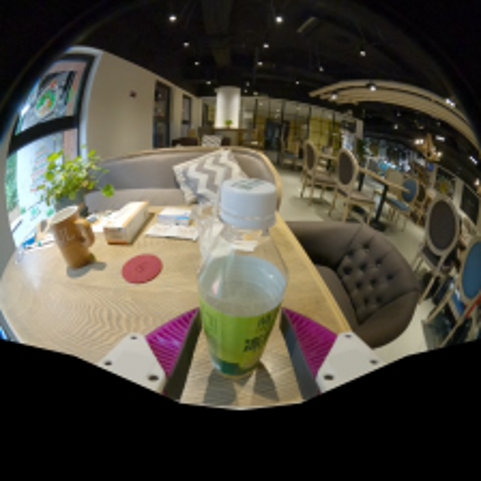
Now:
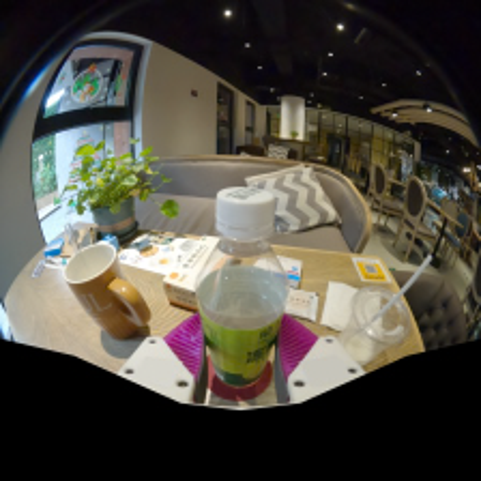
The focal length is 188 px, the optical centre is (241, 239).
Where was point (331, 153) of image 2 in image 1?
[270, 138]
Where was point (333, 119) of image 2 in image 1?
[269, 105]
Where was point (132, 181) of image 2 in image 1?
[83, 174]
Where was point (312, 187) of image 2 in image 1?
[229, 166]
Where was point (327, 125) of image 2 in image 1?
[263, 111]
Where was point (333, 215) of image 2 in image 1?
hidden
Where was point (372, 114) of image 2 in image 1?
[311, 98]
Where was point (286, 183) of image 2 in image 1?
[206, 166]
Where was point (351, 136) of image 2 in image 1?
[288, 120]
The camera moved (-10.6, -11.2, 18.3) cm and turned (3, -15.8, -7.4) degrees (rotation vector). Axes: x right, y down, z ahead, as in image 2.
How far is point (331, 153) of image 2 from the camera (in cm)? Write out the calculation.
Same point in image 1: (270, 138)
Lens distortion: too large to triangulate
Depth ≈ 488.2 cm
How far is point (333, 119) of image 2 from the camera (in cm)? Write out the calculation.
Same point in image 1: (269, 105)
Lens distortion: too large to triangulate
Depth ≈ 433.6 cm
